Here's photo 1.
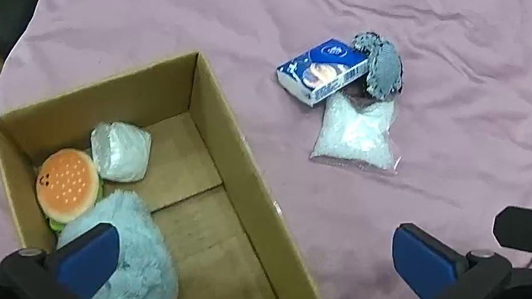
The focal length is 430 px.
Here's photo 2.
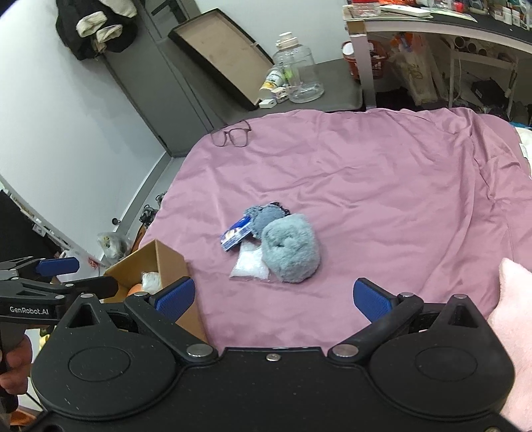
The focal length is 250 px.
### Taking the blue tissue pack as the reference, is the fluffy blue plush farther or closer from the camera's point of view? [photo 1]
Closer.

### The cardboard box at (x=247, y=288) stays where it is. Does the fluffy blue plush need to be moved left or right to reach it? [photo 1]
Right.

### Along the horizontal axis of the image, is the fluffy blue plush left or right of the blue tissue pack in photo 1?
Left.

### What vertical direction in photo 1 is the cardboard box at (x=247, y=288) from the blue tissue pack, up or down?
Down.

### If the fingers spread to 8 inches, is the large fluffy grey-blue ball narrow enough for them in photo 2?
Yep.

